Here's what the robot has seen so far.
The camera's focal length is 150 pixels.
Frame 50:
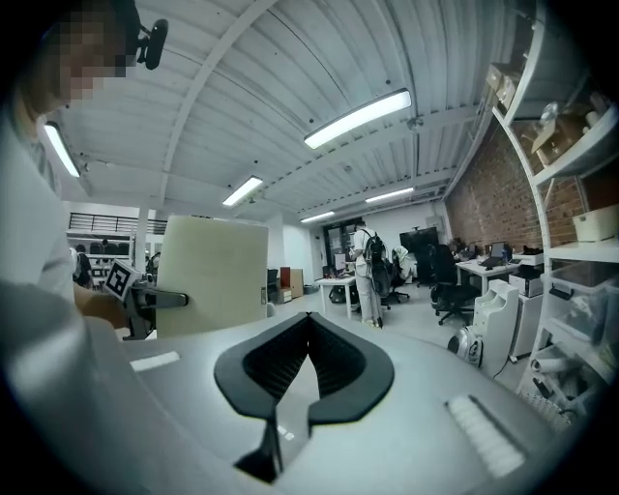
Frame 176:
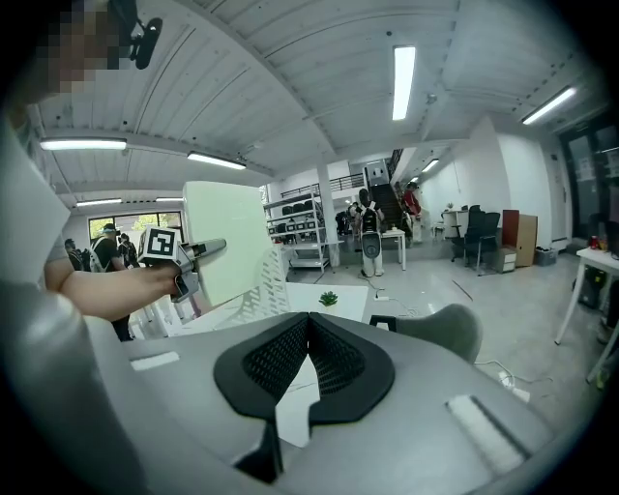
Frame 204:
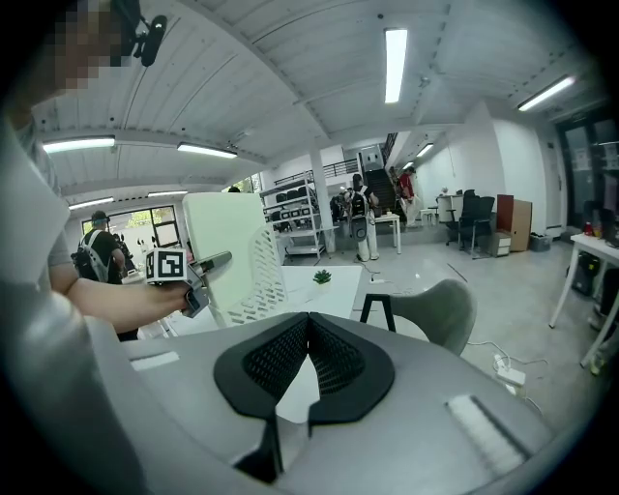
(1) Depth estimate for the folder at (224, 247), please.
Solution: 0.36 meters from the camera.
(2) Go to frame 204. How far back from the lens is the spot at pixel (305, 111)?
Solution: 1.88 meters or so.
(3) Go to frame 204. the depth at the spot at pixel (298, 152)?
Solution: I'd estimate 3.52 meters.
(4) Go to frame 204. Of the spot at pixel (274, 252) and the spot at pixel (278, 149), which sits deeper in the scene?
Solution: The spot at pixel (278, 149) is more distant.
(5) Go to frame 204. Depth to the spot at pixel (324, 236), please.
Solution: Roughly 3.73 meters from the viewpoint.
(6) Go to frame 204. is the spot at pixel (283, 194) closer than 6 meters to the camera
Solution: yes
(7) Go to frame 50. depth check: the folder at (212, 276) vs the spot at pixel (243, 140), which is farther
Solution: The spot at pixel (243, 140), I'd say.
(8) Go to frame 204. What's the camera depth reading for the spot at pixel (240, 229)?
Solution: That's 0.40 meters.
